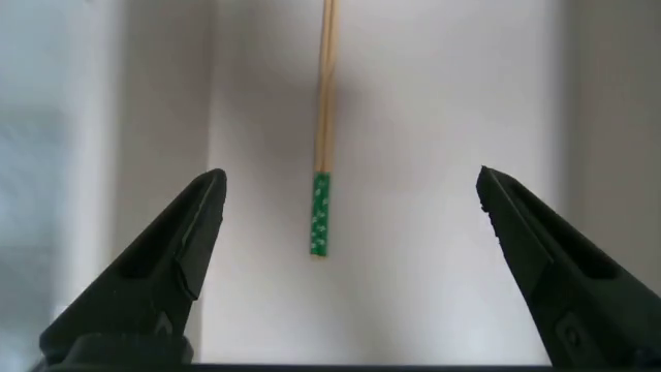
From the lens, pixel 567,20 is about 274 millimeters away.
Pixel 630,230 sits 226 millimeters from the camera.
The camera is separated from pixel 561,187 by 274 millimeters.
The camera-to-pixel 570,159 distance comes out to 274 millimeters.
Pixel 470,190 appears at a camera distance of 263 millimeters.
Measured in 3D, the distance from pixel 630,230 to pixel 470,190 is 104 millimeters.
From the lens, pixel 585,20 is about 273 millimeters away.
